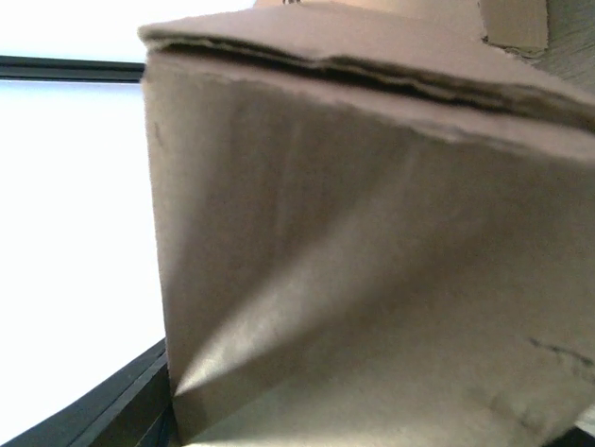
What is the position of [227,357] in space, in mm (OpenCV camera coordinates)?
(-14, 26, 71)

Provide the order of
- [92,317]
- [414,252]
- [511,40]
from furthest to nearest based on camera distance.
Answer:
[92,317]
[511,40]
[414,252]

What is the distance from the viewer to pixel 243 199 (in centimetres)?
6.0

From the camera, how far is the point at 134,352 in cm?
67.9

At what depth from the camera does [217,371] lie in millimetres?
72

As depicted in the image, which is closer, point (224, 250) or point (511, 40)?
point (224, 250)

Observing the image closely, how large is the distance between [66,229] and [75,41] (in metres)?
0.317

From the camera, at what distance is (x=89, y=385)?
0.639 m

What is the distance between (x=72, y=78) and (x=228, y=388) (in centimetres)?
76.8

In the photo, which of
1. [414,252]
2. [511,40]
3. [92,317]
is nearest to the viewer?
[414,252]

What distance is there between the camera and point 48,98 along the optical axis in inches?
25.61

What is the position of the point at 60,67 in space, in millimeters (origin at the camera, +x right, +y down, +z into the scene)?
(-420, -277, 646)

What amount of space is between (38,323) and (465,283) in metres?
0.742

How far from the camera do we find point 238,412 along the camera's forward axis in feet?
0.248

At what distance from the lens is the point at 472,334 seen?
6.0 centimetres

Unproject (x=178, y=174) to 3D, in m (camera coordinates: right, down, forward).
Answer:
(-0.019, -0.008, 0.060)

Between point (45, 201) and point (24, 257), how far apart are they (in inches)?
3.94

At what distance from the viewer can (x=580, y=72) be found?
22.7 cm

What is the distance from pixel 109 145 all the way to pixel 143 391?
73.1 centimetres

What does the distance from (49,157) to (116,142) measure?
0.114 m

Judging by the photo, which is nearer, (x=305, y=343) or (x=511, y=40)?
(x=305, y=343)

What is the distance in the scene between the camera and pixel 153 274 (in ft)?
2.321

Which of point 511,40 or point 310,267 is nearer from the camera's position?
point 310,267
